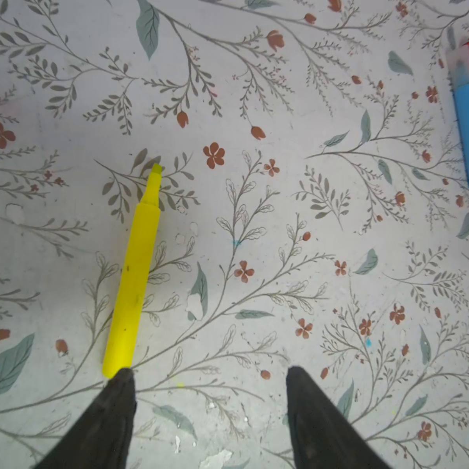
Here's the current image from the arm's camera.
side offset from the jaws to the yellow pen at 134,280 (millimetres; positive means left):
+44
fingers to the yellow pen at 134,280 forward along the gripper's pointing direction (millimetres):
63
